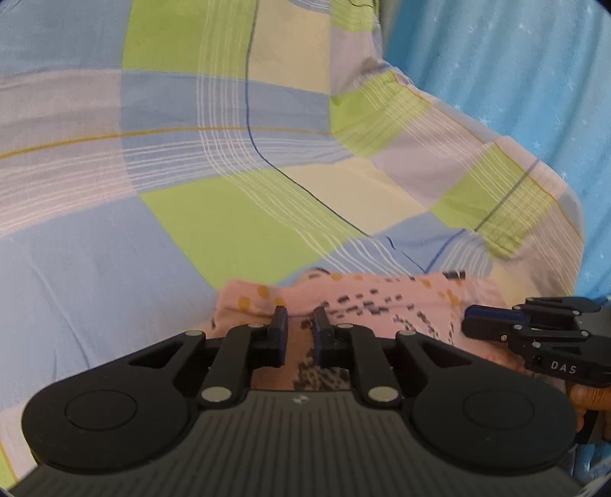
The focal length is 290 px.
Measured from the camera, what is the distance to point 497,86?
1.496ft

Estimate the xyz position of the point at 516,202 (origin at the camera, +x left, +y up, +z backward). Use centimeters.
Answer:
(-35.4, 6.5, -35.8)

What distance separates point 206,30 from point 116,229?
261mm

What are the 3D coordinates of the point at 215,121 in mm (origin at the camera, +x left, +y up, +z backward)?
(108, 154, -327)

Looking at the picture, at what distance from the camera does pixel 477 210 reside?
38.9cm

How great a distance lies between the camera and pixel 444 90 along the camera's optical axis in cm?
54.2

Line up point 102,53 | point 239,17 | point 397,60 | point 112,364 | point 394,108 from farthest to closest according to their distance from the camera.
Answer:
point 397,60
point 394,108
point 239,17
point 102,53
point 112,364

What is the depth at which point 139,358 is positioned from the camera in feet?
0.238

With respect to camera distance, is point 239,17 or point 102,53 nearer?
point 102,53

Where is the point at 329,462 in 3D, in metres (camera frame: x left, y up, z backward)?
(-0.005, -0.040, -0.040)

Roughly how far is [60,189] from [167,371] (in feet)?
0.781

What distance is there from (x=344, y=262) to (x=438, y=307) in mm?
92

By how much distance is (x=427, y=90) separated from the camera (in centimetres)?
57.7

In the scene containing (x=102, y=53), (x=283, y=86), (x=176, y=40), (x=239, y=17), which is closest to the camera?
(x=102, y=53)

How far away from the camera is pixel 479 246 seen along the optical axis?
0.357 metres

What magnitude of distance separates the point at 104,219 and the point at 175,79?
183 millimetres

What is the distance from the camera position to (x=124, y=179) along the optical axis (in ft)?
0.775

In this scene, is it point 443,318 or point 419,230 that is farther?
point 419,230

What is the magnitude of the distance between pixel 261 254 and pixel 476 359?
180 millimetres

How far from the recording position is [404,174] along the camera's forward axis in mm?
429

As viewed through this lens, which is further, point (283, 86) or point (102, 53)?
point (283, 86)

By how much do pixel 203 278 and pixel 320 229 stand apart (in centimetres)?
13.3

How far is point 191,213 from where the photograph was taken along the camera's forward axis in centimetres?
23.9
